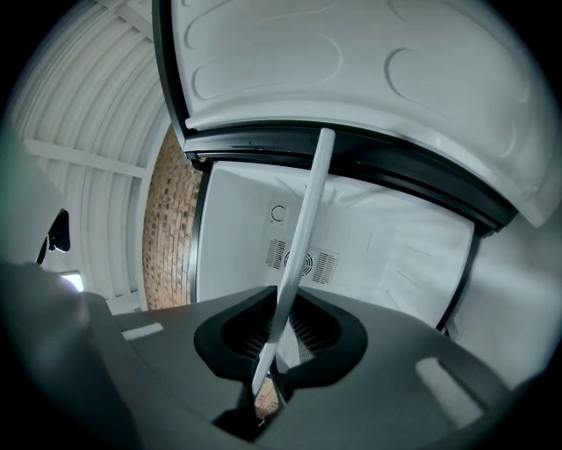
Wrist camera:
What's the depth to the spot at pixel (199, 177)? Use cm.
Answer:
Along the camera's viewing axis, the spot at pixel (199, 177) is 67.7 cm out.
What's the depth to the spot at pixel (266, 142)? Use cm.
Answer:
The distance from the camera to the spot at pixel (266, 142) is 10.8 cm.
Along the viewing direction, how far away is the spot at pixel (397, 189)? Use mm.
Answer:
Relative to the camera, the spot at pixel (397, 189) sits at a depth of 117 mm.
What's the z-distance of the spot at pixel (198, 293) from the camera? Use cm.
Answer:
Looking through the camera, the spot at pixel (198, 293) is about 21.2 cm away.
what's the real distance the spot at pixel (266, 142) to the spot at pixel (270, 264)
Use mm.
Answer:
The 3D distance between the spot at pixel (266, 142) and the spot at pixel (270, 264) comes to 341 mm.
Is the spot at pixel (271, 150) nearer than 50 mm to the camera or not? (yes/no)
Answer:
no
